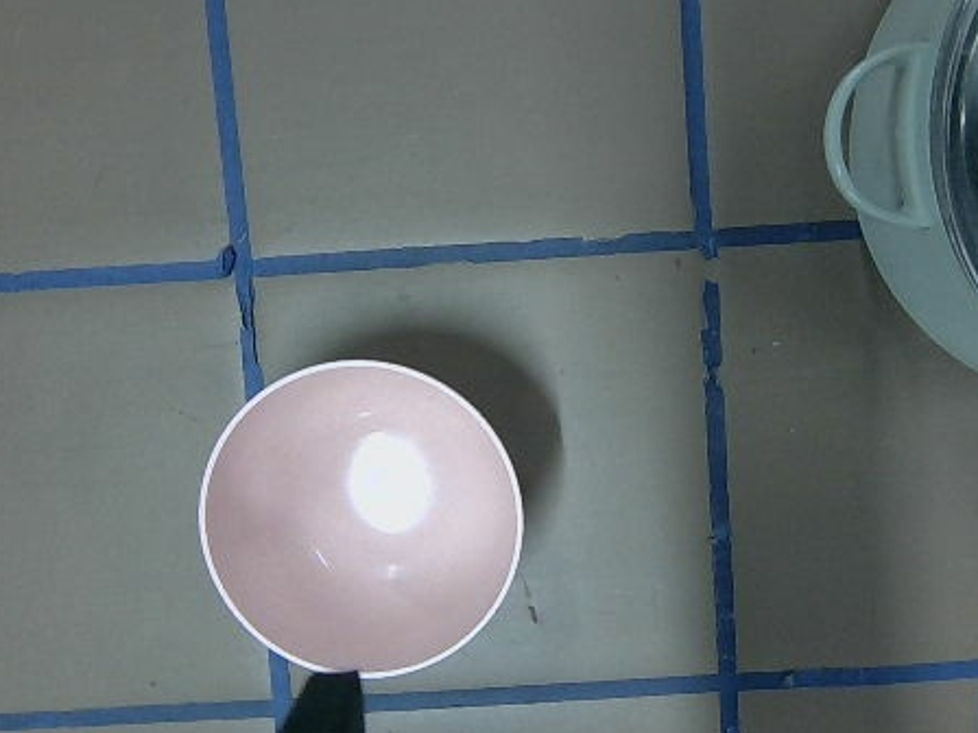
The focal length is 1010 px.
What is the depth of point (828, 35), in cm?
51.0
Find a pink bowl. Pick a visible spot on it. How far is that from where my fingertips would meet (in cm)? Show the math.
Where the fingertips would meet: at (665, 693), depth ≈ 16.0 cm
Pink bowl: at (359, 518), depth ≈ 53.0 cm
Ahead = object depth - fingertip depth = 53.0 - 16.0 = 37.0 cm
Right of the fingertips ≈ -13.1 cm
Down from the fingertips ≈ 4.1 cm
Straight-line distance = √(ahead² + right² + down²) = √(37.0² + (-13.1)² + 4.1²) = 39.5 cm
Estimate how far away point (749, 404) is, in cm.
52.9
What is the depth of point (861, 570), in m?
0.538
